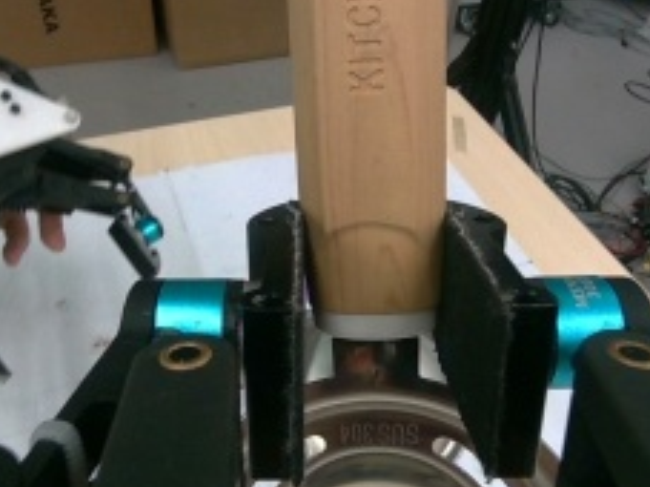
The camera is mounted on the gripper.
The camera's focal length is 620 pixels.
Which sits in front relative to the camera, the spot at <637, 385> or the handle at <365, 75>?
The spot at <637, 385>
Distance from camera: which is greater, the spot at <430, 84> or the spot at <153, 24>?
The spot at <153, 24>
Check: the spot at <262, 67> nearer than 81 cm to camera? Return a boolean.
False
